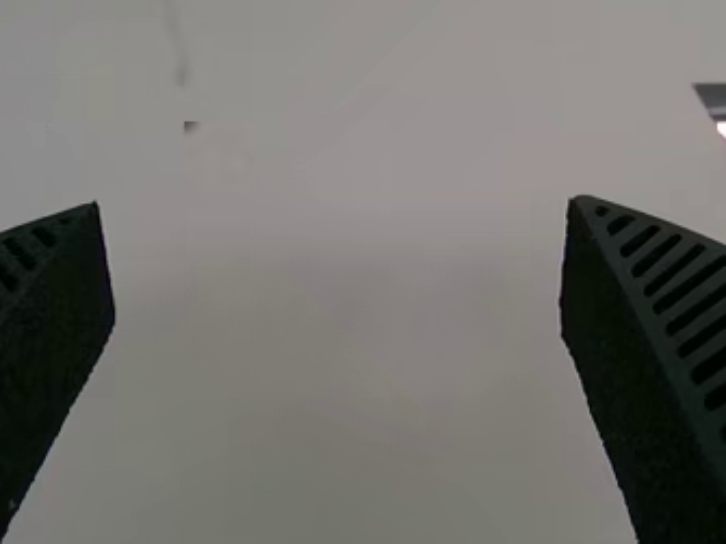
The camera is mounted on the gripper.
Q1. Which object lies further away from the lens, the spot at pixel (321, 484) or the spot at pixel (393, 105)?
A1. The spot at pixel (393, 105).

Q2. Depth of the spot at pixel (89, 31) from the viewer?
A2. 36.5 centimeters.

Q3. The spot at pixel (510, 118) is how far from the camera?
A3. 35.8 centimeters.

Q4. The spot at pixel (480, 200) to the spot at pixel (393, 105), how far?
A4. 6.1 centimeters.

